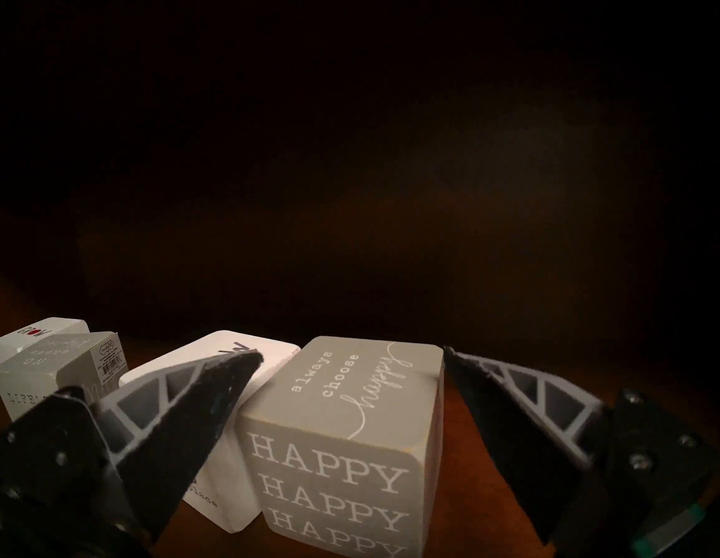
> Which one is closer to the lens, the surface at (x=240, y=461) or the surface at (x=89, y=283), in this image?
surface at (x=240, y=461)
> In the actual world, the surface at (x=284, y=447) is how far from the surface at (x=240, y=461), in centimetres? Leave out the unit.
4.4
> Tell me: the surface at (x=370, y=134) or the surface at (x=284, y=447), which is nearer the camera?
surface at (x=284, y=447)
> distance from camera to the surface at (x=567, y=207), in centimetres? Leave out the unit.
26.2
> Tell me the distance between the camera and the surface at (x=304, y=359). Give it in centimetres. Leave out the unit.
14.5
> please estimate depth for the surface at (x=637, y=273)
Give it in centimetres. Leave out the unit.
25.5
